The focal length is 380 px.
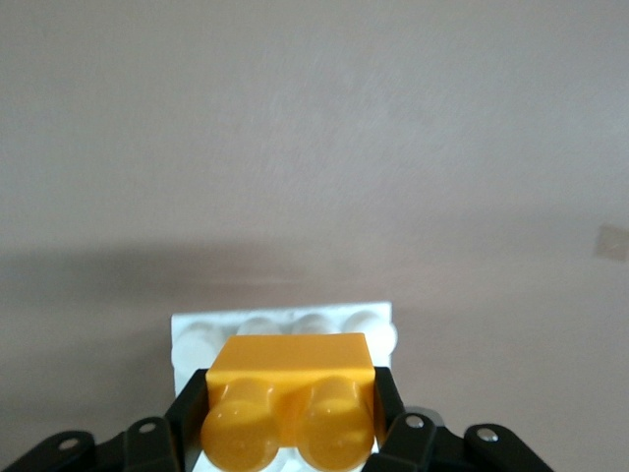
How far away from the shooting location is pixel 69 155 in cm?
19.9

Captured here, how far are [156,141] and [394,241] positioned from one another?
5.86 inches

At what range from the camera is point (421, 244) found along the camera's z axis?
240 millimetres

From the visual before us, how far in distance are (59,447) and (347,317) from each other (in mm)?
156

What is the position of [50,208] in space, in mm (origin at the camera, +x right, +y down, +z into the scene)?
(-141, -17, 200)

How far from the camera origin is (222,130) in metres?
0.21

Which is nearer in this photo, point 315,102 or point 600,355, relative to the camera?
point 315,102

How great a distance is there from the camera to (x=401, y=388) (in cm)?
24.9

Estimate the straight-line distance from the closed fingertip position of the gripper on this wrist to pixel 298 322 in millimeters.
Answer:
62

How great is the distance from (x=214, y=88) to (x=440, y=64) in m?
0.14

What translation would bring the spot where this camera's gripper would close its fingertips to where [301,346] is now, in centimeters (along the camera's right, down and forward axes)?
(0.3, -1.6, 0.0)

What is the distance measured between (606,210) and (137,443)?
30.7 centimetres

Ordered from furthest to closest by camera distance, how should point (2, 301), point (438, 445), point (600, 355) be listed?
point (600, 355), point (2, 301), point (438, 445)

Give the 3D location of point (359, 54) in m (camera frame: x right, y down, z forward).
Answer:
(0.024, -0.108, 0.220)

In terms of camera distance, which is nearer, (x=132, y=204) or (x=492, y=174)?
(x=132, y=204)

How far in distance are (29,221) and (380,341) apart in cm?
20.0

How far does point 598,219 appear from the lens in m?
0.26

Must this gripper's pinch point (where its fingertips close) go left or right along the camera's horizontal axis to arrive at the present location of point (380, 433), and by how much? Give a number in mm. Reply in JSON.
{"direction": "right", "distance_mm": 31}

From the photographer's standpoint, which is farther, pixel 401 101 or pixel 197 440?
pixel 401 101

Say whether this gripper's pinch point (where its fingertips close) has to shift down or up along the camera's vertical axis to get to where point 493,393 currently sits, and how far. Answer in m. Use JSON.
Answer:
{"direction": "down", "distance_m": 0.044}

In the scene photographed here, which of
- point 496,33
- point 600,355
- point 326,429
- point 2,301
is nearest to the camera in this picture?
point 326,429

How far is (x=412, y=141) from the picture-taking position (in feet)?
0.76

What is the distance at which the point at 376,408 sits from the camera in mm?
133

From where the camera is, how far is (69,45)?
19.3cm

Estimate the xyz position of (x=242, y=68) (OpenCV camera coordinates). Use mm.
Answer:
(-42, -95, 210)

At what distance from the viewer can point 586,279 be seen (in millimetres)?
266

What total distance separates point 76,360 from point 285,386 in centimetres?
14.1
